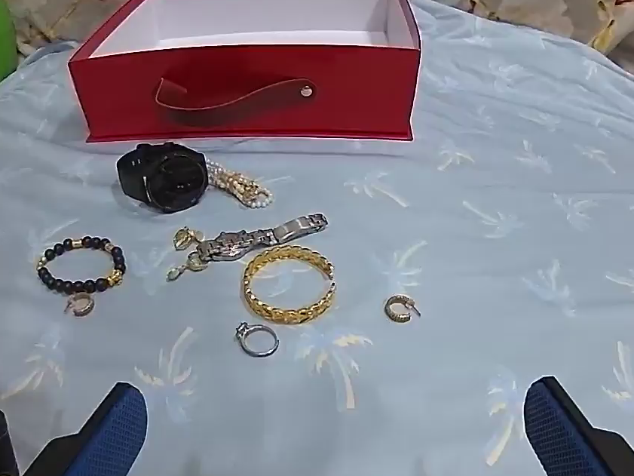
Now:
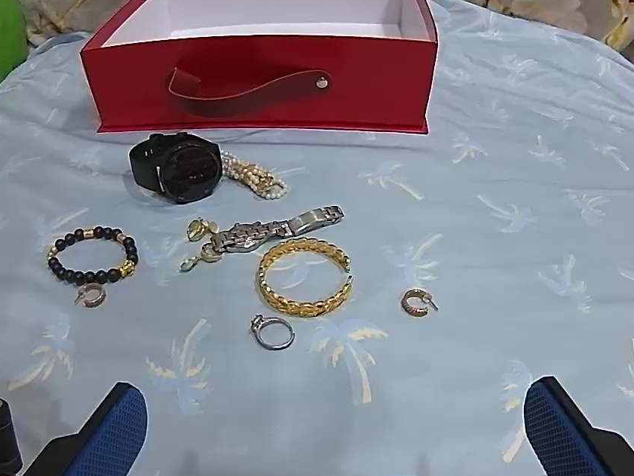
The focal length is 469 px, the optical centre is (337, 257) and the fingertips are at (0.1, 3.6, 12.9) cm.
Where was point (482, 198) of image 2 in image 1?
[467, 203]
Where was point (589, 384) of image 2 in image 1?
[581, 386]
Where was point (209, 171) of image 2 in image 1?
[196, 181]
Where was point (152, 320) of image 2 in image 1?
[140, 329]
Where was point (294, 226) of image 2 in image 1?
[279, 234]
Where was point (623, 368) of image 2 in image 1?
[608, 371]
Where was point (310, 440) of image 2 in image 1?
[299, 446]
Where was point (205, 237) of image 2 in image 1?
[191, 246]
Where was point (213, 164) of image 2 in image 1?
[199, 174]
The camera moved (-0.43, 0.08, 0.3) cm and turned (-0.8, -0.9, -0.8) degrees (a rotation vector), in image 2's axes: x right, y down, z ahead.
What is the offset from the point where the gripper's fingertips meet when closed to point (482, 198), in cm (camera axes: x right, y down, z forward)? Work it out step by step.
In image 1: (467, 203)
Lens distortion: small
With the camera's turn undone = (467, 203) rotated by (0.8, 0.9, 0.8) degrees = (476, 198)
Parallax in x = 476 − 482 = -6 px, too small to triangulate
Depth by eye ≈ 35.1 cm
Right of the camera ≈ 11.2 cm
Down from the camera ≈ -4.7 cm
Offset = (right, down, depth) − fingertips = (11.2, -4.7, 35.1) − (0.1, 3.6, 12.9) = (11.1, -8.3, 22.2) cm
Between the fingers? no
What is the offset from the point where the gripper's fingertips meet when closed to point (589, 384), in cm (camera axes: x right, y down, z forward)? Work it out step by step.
In image 1: (581, 386)
Lens distortion: too large to triangulate
Depth by eye ≈ 22.9 cm
Right of the camera ≈ 14.2 cm
Down from the camera ≈ 7.1 cm
Offset = (right, down, depth) − fingertips = (14.2, 7.1, 22.9) − (0.1, 3.6, 12.9) = (14.1, 3.5, 10.0) cm
Between the fingers? no
